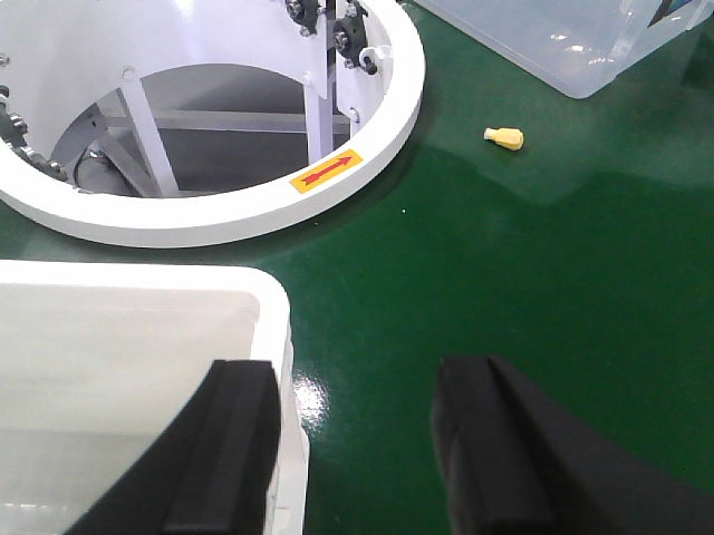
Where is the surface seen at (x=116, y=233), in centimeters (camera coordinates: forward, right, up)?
(54.3, -23.3, 1.8)

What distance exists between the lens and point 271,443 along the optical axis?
109mm

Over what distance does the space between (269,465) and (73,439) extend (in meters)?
0.38

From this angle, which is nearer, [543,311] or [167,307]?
[167,307]

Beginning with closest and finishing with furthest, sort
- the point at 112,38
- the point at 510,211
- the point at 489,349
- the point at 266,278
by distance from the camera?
the point at 266,278 < the point at 489,349 < the point at 510,211 < the point at 112,38

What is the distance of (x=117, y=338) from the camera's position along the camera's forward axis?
301 millimetres

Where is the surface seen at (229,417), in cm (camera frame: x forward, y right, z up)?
(9.0, -2.0, -2.7)

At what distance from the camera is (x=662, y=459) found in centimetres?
43.5

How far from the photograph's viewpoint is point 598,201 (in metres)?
0.61

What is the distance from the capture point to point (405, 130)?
639 mm

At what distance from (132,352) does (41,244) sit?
327 millimetres

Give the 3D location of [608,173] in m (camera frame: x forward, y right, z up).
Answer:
(0.630, 0.283, 0.089)

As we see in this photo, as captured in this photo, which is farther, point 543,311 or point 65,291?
point 543,311

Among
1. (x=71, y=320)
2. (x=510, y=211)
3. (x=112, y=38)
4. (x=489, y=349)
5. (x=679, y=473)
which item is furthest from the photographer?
(x=112, y=38)

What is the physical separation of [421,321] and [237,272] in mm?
281

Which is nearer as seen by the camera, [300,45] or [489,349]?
[489,349]

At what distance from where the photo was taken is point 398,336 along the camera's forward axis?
507 millimetres

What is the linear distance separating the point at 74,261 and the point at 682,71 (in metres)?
0.78

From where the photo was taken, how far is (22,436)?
420mm

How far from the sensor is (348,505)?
41.6 centimetres

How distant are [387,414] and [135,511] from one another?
16.07 inches

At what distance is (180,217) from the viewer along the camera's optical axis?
542 millimetres

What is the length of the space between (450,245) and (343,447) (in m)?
0.23
